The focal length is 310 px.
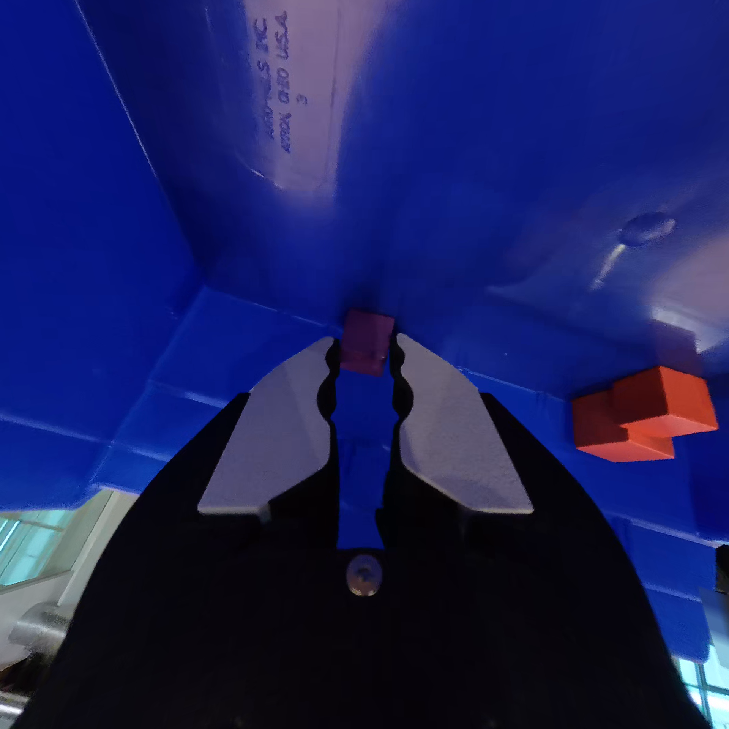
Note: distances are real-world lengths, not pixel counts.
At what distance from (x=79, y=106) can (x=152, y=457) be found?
0.361 feet

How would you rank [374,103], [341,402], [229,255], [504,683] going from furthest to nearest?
[341,402], [229,255], [374,103], [504,683]

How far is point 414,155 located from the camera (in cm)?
7.2

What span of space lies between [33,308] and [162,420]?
62 mm

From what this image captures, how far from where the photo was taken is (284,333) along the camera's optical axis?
0.474 feet

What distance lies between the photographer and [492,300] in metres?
0.108

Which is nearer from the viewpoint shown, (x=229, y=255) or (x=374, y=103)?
(x=374, y=103)

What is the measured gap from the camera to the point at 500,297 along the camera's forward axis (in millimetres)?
106

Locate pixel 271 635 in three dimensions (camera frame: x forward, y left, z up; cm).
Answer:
(4.3, 1.3, -3.8)

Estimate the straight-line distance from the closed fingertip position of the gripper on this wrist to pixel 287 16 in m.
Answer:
0.103

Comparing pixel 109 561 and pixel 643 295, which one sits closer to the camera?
pixel 109 561

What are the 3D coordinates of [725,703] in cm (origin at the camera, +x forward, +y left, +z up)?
(321.0, -379.2, -356.0)

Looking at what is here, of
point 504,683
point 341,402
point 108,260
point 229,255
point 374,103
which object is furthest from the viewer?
point 341,402

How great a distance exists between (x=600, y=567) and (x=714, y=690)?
6.023 meters

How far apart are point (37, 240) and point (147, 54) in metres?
0.048

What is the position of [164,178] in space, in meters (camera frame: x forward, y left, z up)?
(0.094, 0.061, 0.057)

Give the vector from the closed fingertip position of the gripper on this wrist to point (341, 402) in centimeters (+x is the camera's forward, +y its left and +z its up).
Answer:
(-0.3, 1.1, -2.8)

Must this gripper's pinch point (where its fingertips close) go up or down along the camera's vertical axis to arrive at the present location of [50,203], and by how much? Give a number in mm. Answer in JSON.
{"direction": "up", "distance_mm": 26}

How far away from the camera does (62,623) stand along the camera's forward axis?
3.052 m

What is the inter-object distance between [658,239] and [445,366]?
0.062 meters

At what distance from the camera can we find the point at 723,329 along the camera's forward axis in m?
0.096

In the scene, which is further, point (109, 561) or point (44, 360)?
point (44, 360)

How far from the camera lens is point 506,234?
0.277ft

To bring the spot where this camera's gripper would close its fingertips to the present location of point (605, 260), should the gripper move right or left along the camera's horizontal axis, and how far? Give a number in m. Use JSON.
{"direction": "right", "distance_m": 0.065}

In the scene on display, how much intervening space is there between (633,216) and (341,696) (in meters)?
0.107

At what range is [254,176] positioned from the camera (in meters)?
0.086

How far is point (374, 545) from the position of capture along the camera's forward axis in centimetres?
12.5
